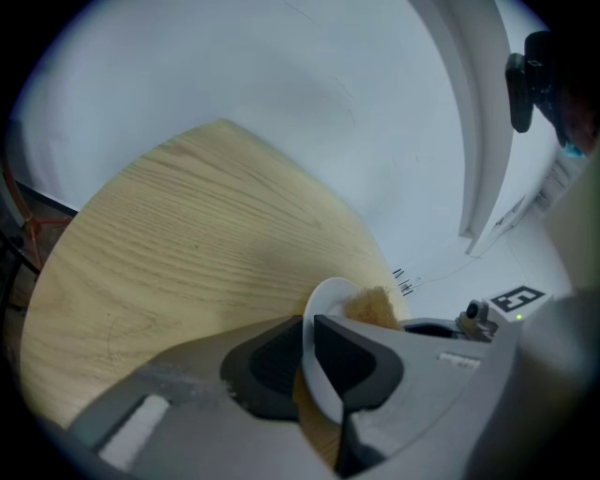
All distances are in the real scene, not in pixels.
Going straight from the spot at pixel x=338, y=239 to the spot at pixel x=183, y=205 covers 23.4 cm.
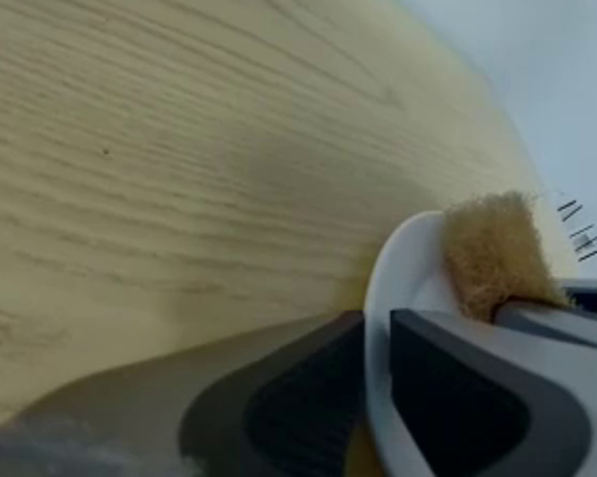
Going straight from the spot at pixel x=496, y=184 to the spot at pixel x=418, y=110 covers 11.4 cm.
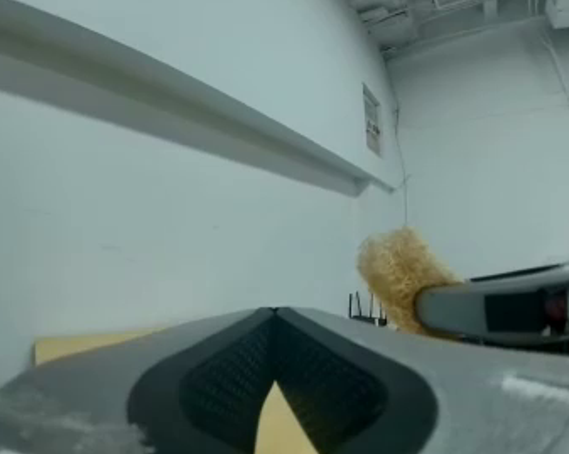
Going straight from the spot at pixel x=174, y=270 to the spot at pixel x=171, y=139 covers 42.0 cm.
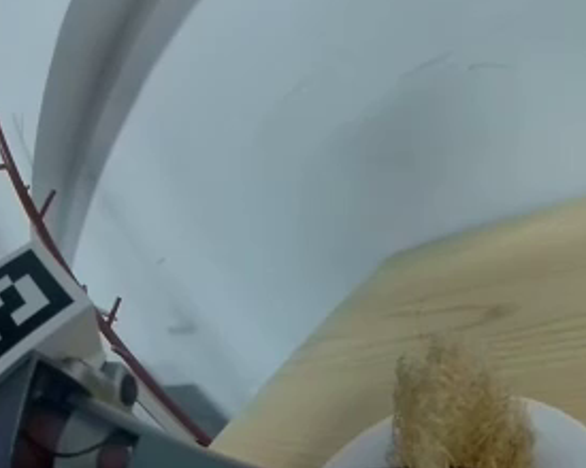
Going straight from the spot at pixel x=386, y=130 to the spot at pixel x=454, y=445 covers 43.6 cm.
